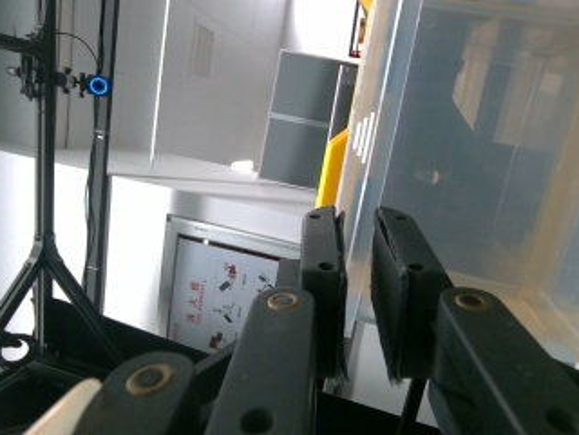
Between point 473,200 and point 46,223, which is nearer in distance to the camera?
point 473,200

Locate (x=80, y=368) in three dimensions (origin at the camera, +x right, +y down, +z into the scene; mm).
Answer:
(-702, 510, 1357)

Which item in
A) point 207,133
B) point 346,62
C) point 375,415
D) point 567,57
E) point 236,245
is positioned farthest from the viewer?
point 207,133

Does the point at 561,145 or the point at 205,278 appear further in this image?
the point at 205,278

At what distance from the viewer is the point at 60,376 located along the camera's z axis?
1.344 metres

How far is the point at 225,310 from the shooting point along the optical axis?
1436 mm

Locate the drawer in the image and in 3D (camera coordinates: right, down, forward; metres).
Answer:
(511, 164), at (0.080, -0.019, 0.136)

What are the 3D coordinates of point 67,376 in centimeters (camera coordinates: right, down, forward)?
(-73.1, 52.4, 133.3)

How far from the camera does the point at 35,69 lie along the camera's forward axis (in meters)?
1.163

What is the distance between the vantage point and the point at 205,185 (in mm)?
1577

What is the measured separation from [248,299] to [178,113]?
115.1 centimetres

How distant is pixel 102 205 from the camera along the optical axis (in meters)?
1.501

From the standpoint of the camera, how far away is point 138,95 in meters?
1.840

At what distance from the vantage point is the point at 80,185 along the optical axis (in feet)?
4.919

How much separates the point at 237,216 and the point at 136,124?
85.5 centimetres

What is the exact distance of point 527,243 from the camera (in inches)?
5.55

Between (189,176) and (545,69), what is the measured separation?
1646 millimetres

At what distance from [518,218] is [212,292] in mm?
1382
